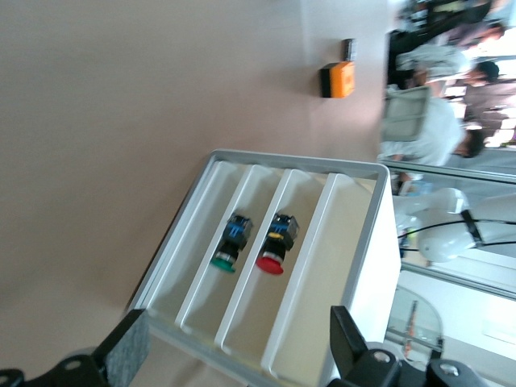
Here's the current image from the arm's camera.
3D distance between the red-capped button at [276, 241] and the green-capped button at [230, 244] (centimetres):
6.7
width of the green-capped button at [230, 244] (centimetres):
3.3
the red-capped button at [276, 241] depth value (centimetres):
41.3
